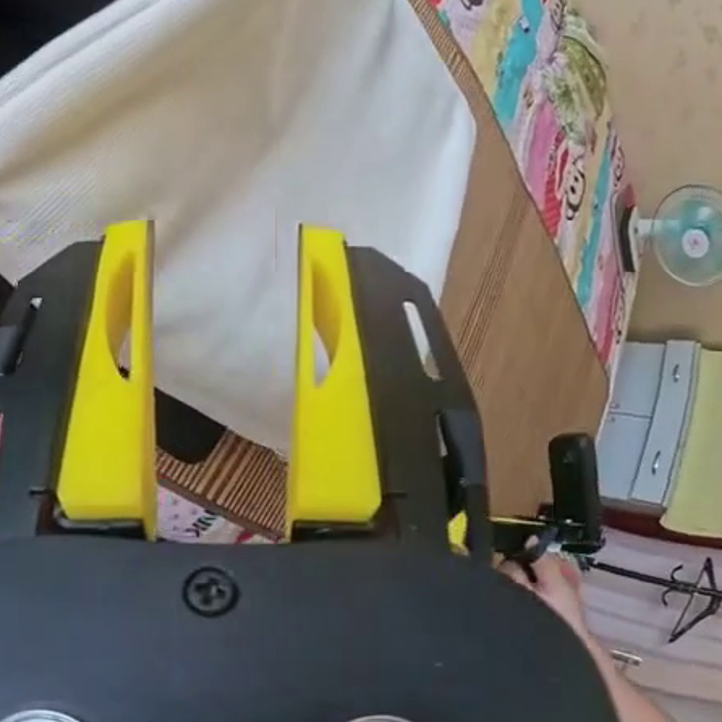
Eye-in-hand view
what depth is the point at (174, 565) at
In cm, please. ~5.3 cm
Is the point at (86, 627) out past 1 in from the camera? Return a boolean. True
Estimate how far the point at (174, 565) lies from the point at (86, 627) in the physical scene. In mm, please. ~13 mm
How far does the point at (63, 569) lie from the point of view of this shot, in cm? ~4.8 cm
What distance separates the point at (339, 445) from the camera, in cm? ~8.0 cm
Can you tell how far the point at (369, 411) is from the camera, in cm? ~8.5 cm
